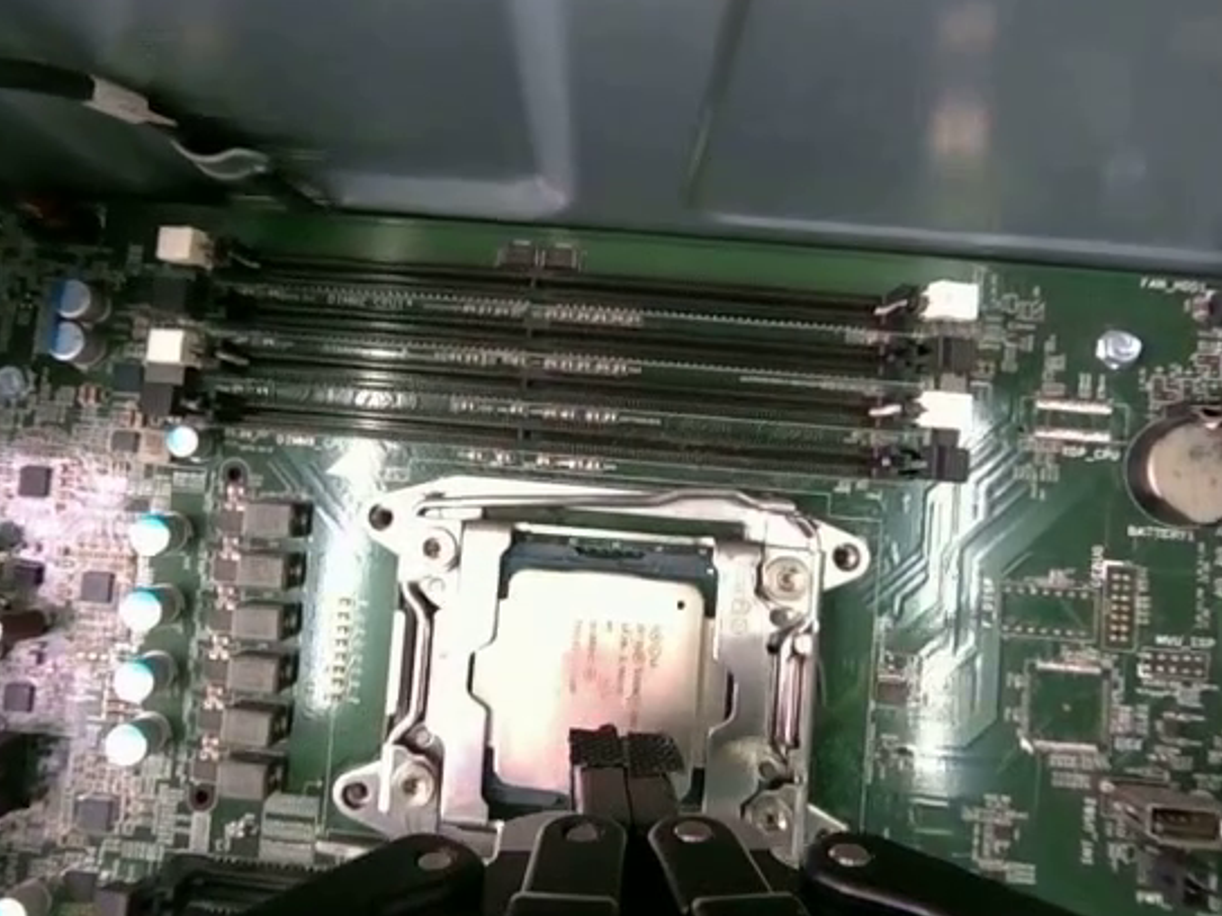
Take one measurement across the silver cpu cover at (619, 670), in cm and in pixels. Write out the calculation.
Actual size ~ 8.1 cm
Edges: (397, 658), (811, 681)
Size in the image = sqrt((811 - 397)**2 + (681 - 658)**2) = 415 px
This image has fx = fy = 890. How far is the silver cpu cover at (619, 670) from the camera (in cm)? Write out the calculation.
Depth = focal length * actual size / size in the image = 890 * 8.1 / 415 = 17.4 cm
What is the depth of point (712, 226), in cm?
18.0
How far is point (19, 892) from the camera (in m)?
0.175
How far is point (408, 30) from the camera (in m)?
0.120
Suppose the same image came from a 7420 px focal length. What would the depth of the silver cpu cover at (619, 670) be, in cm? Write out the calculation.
Depth = focal length * actual size / size in the image = 7420 * 8.1 / 415 = 144.8 cm
